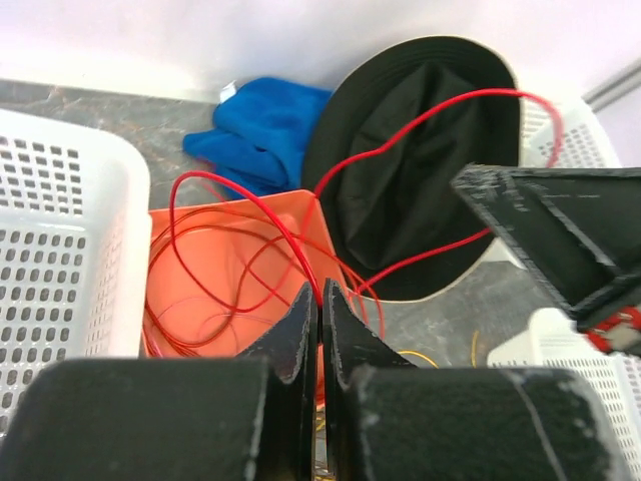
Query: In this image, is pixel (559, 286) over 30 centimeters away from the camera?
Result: No.
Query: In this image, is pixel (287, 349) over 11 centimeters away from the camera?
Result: No.
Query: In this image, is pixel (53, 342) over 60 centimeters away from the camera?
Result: No.
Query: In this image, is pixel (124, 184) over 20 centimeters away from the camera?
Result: Yes.
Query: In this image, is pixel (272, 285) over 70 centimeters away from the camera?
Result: No.
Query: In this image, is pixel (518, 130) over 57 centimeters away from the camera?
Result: No.
